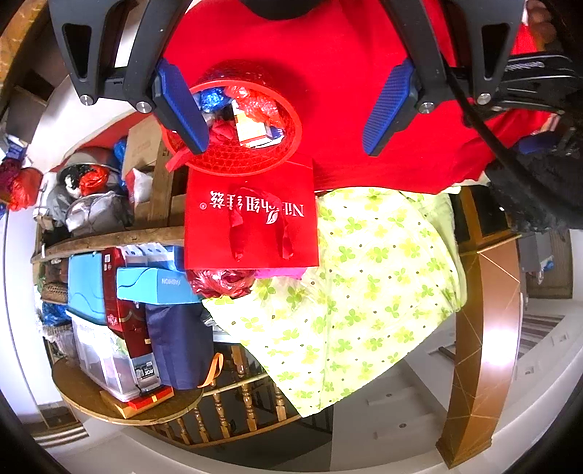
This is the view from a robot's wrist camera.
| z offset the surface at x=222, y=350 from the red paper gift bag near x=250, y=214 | 80 centimetres |
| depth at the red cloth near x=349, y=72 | 37 centimetres |
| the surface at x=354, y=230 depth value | 118 centimetres |
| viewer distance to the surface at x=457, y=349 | 105 centimetres |
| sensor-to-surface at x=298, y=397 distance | 104 centimetres |
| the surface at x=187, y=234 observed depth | 43 centimetres |
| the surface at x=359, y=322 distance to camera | 114 centimetres |
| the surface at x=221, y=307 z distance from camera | 73 centimetres |
